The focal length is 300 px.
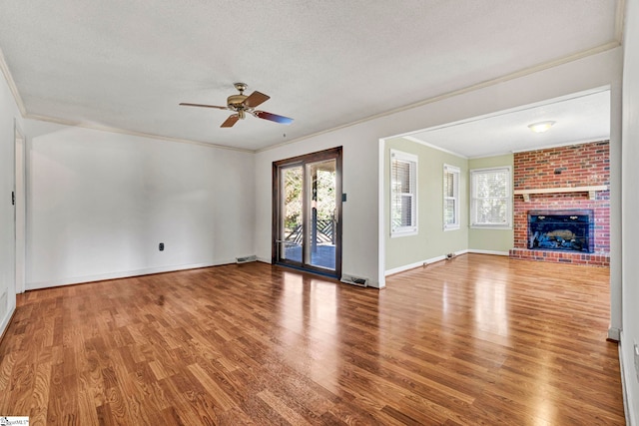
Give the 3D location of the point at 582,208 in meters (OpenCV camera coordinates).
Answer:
(5.45, -0.10, 6.18)

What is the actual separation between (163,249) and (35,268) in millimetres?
1669

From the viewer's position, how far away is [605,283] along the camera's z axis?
14.5 feet

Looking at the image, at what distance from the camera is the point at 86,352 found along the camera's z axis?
237 centimetres

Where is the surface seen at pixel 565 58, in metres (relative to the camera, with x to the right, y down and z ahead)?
(2.16, -1.36, 2.61)

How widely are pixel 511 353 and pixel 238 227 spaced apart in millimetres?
5289

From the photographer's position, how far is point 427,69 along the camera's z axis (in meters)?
2.83

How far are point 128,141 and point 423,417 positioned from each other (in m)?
5.57

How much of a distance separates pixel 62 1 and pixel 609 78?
13.4 feet

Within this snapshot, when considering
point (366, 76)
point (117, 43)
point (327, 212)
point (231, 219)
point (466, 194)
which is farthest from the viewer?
point (466, 194)

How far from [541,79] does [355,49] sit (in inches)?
71.0

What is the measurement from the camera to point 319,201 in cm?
538

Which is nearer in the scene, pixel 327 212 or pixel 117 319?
pixel 117 319

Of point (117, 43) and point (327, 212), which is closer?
point (117, 43)

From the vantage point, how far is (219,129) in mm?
4871

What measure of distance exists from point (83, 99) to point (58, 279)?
8.80ft

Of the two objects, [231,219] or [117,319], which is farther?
[231,219]

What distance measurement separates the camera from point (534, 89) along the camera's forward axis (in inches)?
111

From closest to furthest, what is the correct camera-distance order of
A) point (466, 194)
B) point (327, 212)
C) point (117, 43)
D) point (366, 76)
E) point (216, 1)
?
point (216, 1) < point (117, 43) < point (366, 76) < point (327, 212) < point (466, 194)

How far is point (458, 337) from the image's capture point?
2623 mm

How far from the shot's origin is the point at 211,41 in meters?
2.33

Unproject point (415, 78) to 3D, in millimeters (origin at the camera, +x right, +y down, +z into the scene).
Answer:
(977, -1366, 3020)

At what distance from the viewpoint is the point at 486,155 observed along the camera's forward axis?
23.9 feet
